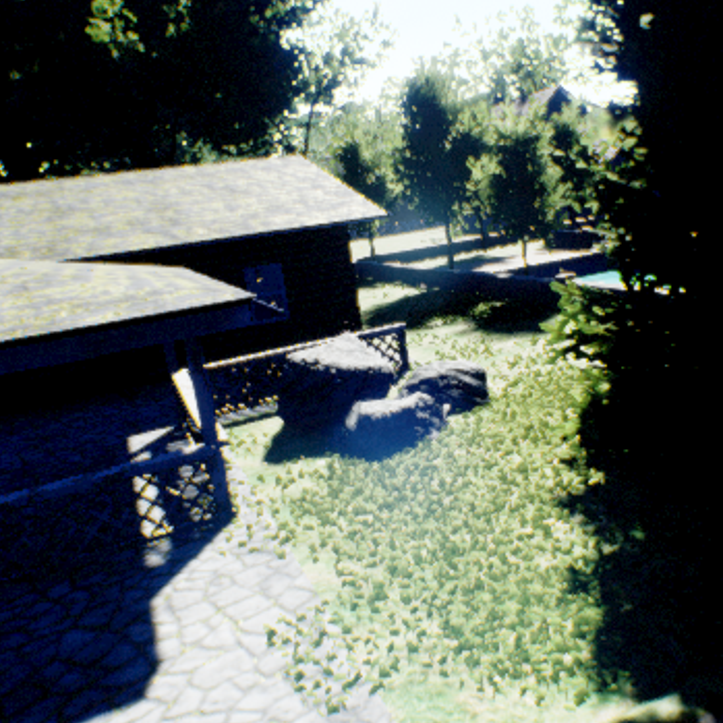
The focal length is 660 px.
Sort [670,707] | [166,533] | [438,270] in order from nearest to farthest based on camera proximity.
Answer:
1. [670,707]
2. [166,533]
3. [438,270]

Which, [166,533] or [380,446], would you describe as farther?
[380,446]

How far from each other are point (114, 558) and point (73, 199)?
13.6m

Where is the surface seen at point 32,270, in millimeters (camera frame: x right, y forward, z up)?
(-5347, 11248, 1511)

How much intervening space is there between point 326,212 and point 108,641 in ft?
42.1

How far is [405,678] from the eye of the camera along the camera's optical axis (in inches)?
221

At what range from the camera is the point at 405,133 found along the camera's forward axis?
1047 inches

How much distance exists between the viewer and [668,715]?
462cm

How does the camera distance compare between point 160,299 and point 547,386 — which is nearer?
point 160,299

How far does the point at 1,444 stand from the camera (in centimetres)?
1434

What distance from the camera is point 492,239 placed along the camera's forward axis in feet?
134

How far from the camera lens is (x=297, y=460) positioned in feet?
35.1

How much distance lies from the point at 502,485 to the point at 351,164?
1143 inches

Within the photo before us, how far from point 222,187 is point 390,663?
55.3 feet

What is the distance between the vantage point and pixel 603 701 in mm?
4985

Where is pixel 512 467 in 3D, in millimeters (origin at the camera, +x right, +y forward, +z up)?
(2123, 9154, -1462)

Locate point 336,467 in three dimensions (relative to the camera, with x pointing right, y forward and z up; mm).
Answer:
(-353, 10288, -1605)

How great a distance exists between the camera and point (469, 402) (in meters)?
12.0

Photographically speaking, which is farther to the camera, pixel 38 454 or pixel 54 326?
pixel 38 454

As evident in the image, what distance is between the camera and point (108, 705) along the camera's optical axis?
596 cm

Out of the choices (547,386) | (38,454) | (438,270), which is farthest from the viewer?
(438,270)

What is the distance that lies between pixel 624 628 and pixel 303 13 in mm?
61884

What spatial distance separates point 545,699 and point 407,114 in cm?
2521
